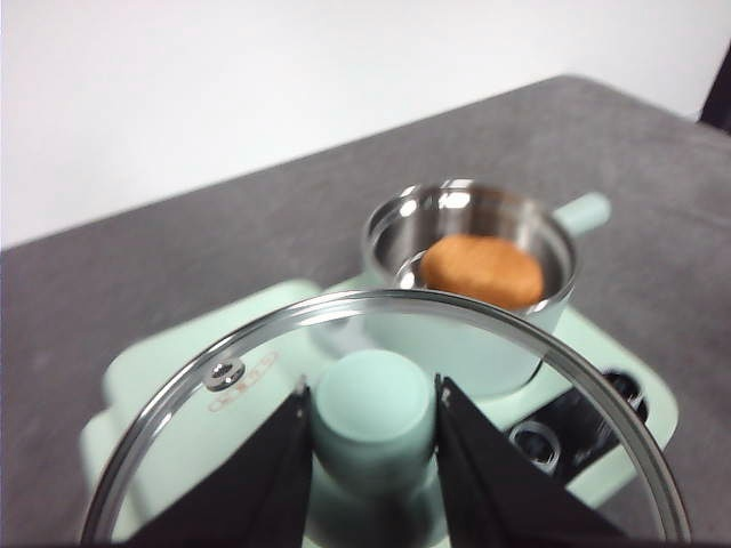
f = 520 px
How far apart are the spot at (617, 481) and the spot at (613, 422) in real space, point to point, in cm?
22.3 cm
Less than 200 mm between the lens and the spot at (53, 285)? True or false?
false
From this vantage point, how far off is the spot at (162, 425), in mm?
157 mm
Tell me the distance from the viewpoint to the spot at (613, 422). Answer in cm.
15.3 cm
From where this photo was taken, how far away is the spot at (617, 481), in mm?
338 mm
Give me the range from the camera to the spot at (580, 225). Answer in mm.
447 mm
